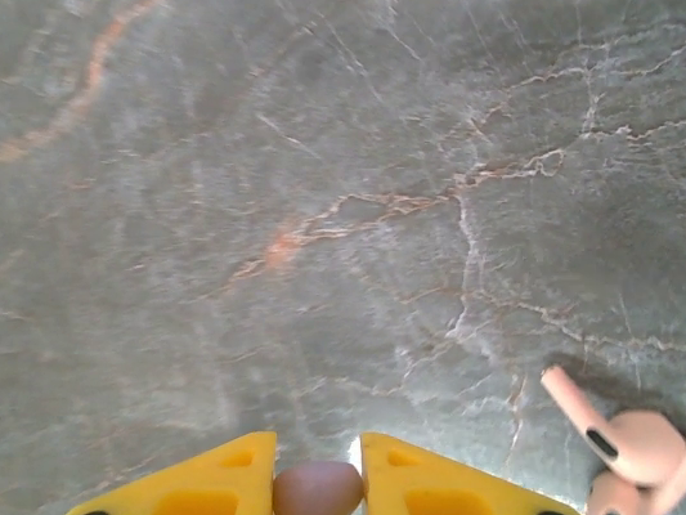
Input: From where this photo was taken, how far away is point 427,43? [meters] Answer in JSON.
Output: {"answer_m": 0.136}
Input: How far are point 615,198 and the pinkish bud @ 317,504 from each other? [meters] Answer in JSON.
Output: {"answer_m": 0.095}
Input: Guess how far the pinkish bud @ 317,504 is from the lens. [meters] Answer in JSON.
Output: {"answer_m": 0.084}
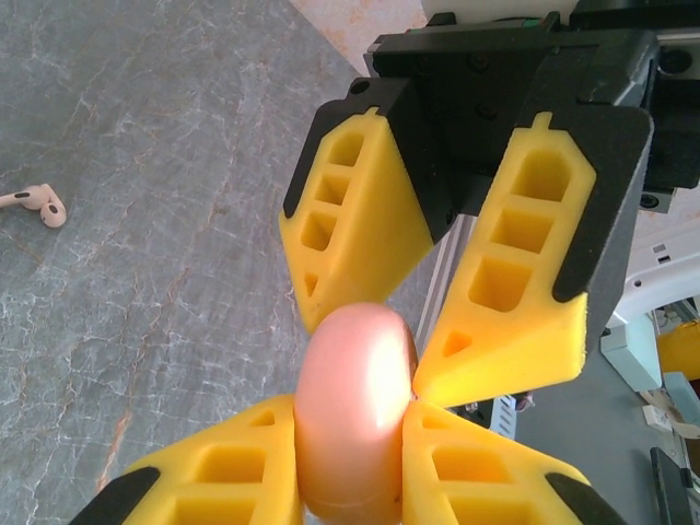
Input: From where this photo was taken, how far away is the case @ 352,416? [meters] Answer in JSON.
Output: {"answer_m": 0.074}
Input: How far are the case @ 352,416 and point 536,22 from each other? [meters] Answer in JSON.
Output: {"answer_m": 0.108}
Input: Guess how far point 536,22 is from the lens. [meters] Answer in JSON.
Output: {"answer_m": 0.111}
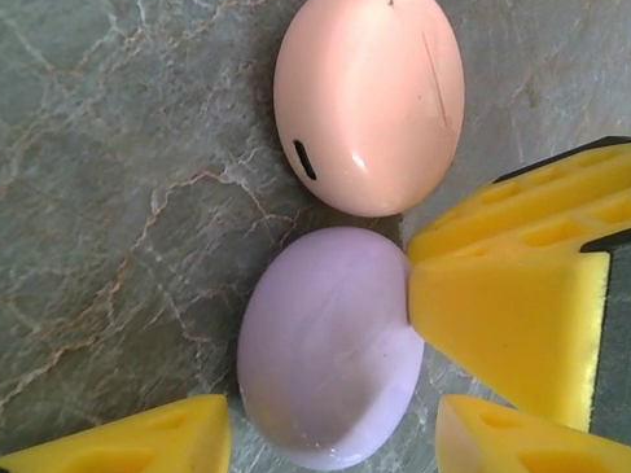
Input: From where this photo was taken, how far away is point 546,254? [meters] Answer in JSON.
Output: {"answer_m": 0.087}
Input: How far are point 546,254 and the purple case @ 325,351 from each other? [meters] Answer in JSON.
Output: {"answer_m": 0.042}
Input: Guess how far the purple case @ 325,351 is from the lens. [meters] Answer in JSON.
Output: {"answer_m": 0.093}
